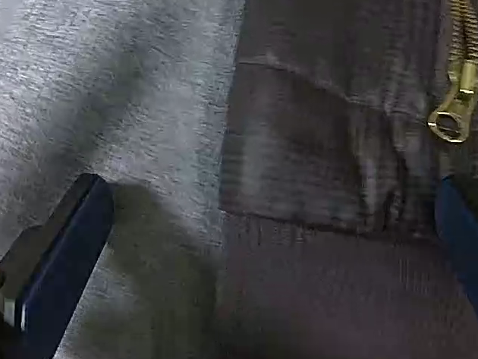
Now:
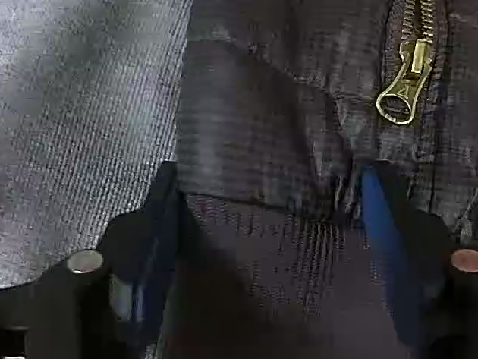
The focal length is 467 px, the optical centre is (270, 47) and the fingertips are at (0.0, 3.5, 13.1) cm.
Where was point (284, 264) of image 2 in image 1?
[340, 286]
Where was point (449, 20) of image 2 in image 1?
out of view
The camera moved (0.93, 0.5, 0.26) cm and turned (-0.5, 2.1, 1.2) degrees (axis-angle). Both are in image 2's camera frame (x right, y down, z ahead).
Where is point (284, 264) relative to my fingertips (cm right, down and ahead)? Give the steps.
Match in image 1: (340, 286)
Lens distortion: too large to triangulate
Depth by eye ≈ 9.9 cm
Right of the camera ≈ 0.3 cm
Down from the camera ≈ 5.0 cm
Offset = (right, down, depth) - fingertips = (0.3, 5.0, 9.9) - (0.0, 3.5, 13.1) = (0.3, 1.5, -3.2) cm
Would the fingertips close on that exact spot? maybe
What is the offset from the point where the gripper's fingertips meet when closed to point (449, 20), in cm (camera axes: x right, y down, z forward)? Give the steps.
Match in image 1: out of view, so can't triangulate
Depth by eye ≈ 14.3 cm
Right of the camera ≈ 5.8 cm
Down from the camera ≈ -0.9 cm
Offset = (right, down, depth) - fingertips = (5.8, -0.9, 14.3) - (0.0, 3.5, 13.1) = (5.8, -4.4, 1.2) cm
Would the fingertips close on that exact spot? no
